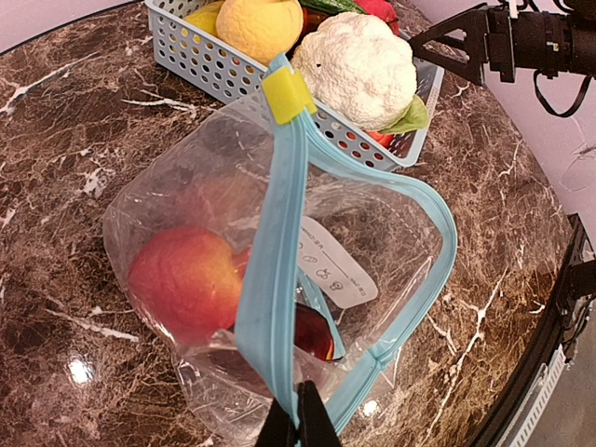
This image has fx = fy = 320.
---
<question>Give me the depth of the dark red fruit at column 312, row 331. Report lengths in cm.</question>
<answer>The camera is 20.6 cm from the dark red fruit at column 312, row 331.</answer>
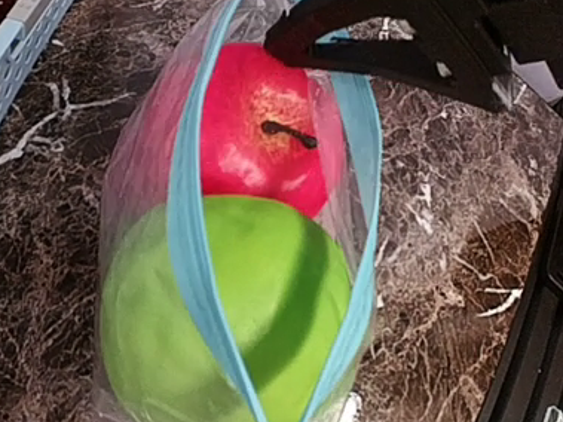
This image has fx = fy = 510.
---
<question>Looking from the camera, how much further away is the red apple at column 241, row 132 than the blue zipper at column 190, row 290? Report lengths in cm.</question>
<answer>About 5.4 cm.</answer>
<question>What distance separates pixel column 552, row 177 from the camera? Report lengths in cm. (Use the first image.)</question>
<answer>Somewhere near 55.9 cm.</answer>
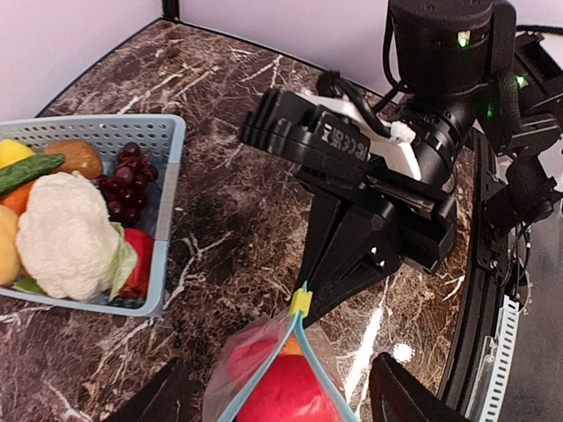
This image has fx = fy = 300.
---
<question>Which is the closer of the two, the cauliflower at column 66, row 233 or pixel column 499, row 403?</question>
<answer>The cauliflower at column 66, row 233 sits closer.</answer>
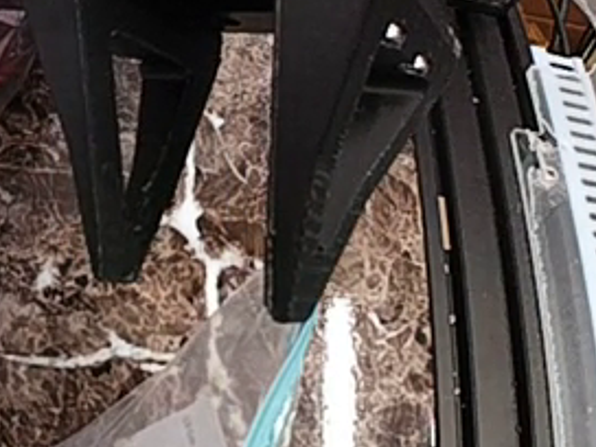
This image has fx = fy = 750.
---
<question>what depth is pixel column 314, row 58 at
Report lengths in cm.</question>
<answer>The depth is 13.8 cm.</answer>
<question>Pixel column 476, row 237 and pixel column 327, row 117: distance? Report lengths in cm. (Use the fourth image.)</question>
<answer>Roughly 23.7 cm.</answer>
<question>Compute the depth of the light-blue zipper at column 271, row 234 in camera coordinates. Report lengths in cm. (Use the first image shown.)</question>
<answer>Approximately 7.3 cm.</answer>
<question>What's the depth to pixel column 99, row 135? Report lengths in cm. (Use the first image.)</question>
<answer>Estimated at 26.0 cm.</answer>
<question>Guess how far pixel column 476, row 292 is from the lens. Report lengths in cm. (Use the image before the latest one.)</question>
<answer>The depth is 34.9 cm.</answer>
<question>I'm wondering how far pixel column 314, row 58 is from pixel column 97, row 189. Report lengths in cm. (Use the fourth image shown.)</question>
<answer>6.1 cm</answer>
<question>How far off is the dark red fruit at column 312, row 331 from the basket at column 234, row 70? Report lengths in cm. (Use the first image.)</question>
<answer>Looks like 22.8 cm.</answer>
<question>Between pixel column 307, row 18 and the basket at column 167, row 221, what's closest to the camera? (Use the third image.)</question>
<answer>The basket at column 167, row 221 is in front.</answer>
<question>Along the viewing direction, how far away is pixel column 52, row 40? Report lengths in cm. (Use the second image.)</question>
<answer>It's roughly 31.6 cm from the lens.</answer>
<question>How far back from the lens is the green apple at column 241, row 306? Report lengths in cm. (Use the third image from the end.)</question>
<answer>Estimated at 12.0 cm.</answer>
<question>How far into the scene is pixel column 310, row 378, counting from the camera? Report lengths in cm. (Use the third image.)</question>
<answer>Pixel column 310, row 378 sits about 16.2 cm away.</answer>
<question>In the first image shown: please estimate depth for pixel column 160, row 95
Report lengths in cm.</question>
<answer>29.4 cm, roughly.</answer>
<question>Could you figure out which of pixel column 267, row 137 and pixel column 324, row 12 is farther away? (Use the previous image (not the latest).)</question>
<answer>Pixel column 324, row 12 is the more distant one.</answer>
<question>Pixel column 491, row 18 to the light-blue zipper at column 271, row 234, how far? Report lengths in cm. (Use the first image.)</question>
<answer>~27.0 cm</answer>
